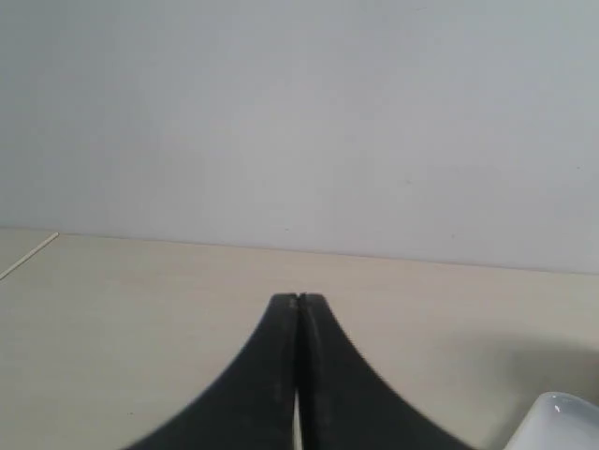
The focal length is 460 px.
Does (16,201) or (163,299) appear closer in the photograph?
(163,299)

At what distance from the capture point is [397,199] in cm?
66.2

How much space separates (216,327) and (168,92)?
30.9 cm

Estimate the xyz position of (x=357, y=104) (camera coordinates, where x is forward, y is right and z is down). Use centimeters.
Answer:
(60.8, 7.8, -13.1)

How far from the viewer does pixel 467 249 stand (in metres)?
0.694

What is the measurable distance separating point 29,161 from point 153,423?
1.449 feet

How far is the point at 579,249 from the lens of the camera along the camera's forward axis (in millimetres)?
691

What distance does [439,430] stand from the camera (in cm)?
6.4

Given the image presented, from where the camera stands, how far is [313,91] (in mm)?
601

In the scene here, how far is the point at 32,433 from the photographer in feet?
1.168

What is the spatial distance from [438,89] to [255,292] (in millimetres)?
350

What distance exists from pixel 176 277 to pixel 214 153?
175 millimetres

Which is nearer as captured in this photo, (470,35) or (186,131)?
(470,35)

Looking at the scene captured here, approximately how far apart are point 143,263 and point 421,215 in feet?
1.303

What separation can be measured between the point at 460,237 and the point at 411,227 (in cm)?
7.5

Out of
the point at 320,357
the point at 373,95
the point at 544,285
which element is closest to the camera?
the point at 320,357

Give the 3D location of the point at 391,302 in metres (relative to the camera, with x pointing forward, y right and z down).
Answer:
(0.583, 0.119, 0.124)

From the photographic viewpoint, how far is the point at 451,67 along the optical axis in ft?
1.926

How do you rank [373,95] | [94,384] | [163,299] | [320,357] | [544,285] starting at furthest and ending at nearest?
[544,285], [373,95], [163,299], [94,384], [320,357]

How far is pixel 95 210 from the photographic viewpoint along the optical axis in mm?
676

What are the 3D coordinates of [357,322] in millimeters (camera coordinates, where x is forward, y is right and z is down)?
(536, 69, 137)

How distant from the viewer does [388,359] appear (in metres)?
0.476

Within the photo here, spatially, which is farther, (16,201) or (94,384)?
(16,201)
